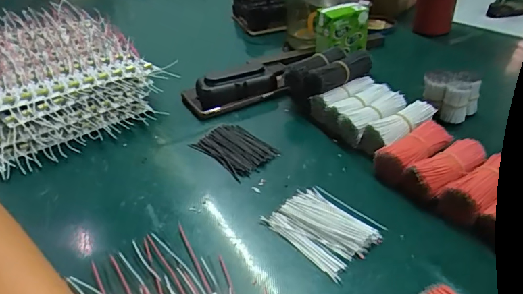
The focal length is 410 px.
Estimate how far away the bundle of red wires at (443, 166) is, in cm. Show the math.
Opposite edges: (405, 193), (478, 141)
Physical size ≈ 8.7 cm
Size in the image = √((478 - 405)² + (193 - 141)²) = 90 px
Depth = focal length · physical size / size in the image = 410 · 8.7 / 90 = 39.6 cm
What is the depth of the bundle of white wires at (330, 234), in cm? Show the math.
Opposite edges: (290, 196), (364, 256)
Physical size ≈ 8.5 cm
Size in the image = √((364 - 290)² + (256 - 196)²) = 95 px
Depth = focal length · physical size / size in the image = 410 · 8.5 / 95 = 36.7 cm
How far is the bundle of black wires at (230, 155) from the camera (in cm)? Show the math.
Opposite edges: (188, 145), (279, 154)
Physical size ≈ 10.5 cm
Size in the image = √((279 - 188)² + (154 - 145)²) = 91 px
Depth = focal length · physical size / size in the image = 410 · 10.5 / 91 = 47.3 cm
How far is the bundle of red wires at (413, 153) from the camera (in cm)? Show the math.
Opposite edges: (375, 176), (441, 126)
Physical size ≈ 8.6 cm
Size in the image = √((441 - 375)² + (176 - 126)²) = 83 px
Depth = focal length · physical size / size in the image = 410 · 8.6 / 83 = 42.5 cm
